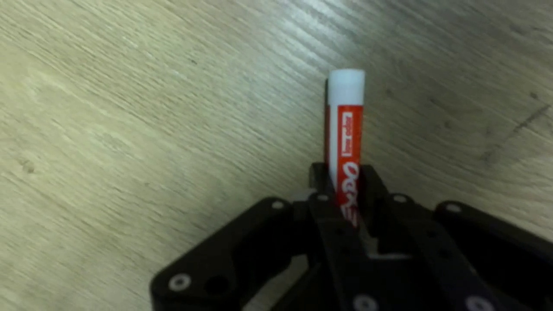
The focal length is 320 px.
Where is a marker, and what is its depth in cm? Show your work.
Position in the image: (346, 79)
Edge pixels: (328, 147), (360, 148)
Size in the image = sqrt((360 - 328)^2 + (148 - 147)^2) = 32 px
True size: about 1.6 cm
Distance = focal length * true size / size in the image = 320 * 1.6 / 32 = 16.0 cm
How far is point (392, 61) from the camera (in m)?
0.17
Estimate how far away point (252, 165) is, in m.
0.18
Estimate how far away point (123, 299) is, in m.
0.19
